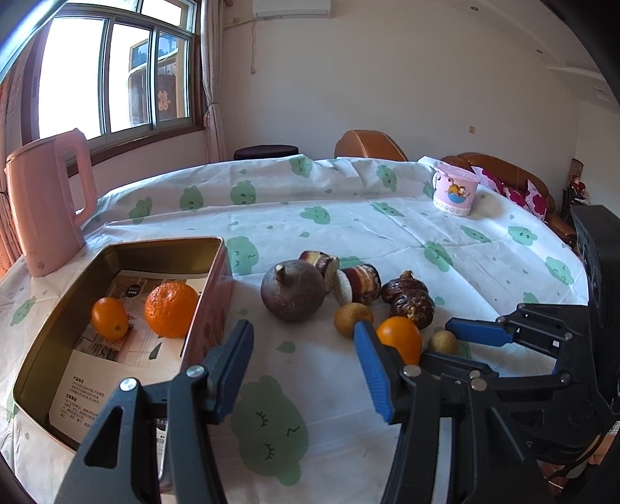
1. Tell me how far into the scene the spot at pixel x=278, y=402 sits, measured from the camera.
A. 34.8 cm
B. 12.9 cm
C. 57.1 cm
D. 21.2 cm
B
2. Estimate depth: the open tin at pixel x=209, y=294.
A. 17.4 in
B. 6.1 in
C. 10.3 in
B
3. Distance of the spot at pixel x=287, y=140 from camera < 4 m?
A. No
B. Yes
B
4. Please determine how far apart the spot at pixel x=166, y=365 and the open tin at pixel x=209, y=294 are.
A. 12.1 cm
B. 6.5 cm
B
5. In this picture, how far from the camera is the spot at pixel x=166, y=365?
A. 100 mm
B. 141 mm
B
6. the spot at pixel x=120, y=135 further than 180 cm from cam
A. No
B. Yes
A
